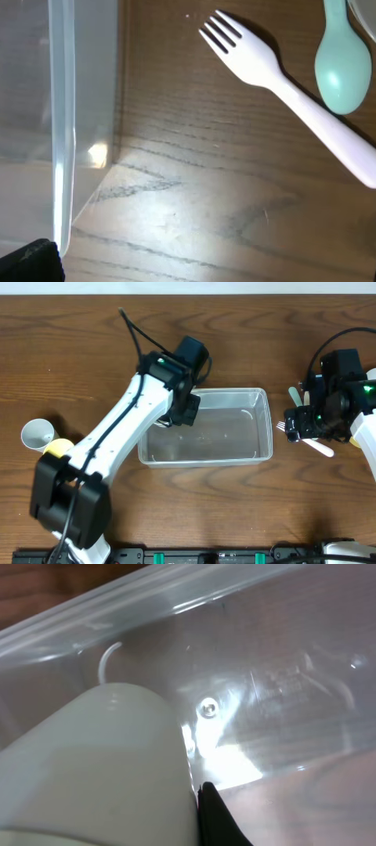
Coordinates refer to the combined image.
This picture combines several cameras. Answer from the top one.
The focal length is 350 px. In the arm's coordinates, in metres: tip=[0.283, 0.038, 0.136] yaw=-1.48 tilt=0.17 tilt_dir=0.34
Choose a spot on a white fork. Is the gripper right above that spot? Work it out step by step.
White fork: at (303, 113)
Going straight down, the gripper lands at: (224, 138)
Gap right in the picture ≈ 0.051 m
Gap up in the picture ≈ 0.019 m
Picture right, in the arm's axes = (cos(yaw), sin(yaw)) = (cos(-1.48), sin(-1.48)) = (0.091, -0.996)
Picture up, in the arm's axes = (-sin(yaw), cos(yaw)) = (0.996, 0.091)
Move = gap right * picture right + gap up * picture up = 0.051 * (0.091, -0.996) + 0.019 * (0.996, 0.091) = (0.024, -0.049) m
Goal = tip + move = (0.283, 0.038) + (0.024, -0.049) = (0.307, -0.011) m
Distance to move = sqrt(0.024^2 + (-0.049)^2) = 0.055 m
Lined up (within 0.02 m)? 0.055 >= 0.02, so no
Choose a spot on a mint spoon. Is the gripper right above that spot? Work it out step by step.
Mint spoon: at (343, 53)
Going straight down, the gripper lands at: (224, 138)
Gap right in the picture ≈ 0.071 m
Gap up in the picture ≈ 0.057 m
Picture right, in the arm's axes = (cos(yaw), sin(yaw)) = (cos(-1.48), sin(-1.48)) = (0.091, -0.996)
Picture up, in the arm's axes = (-sin(yaw), cos(yaw)) = (0.996, 0.091)
Move = gap right * picture right + gap up * picture up = 0.071 * (0.091, -0.996) + 0.057 * (0.996, 0.091) = (0.063, -0.066) m
Goal = tip + move = (0.283, 0.038) + (0.063, -0.066) = (0.346, -0.028) m
Distance to move = sqrt(0.063^2 + (-0.066)^2) = 0.091 m
Lined up (within 0.02 m)? 0.091 >= 0.02, so no
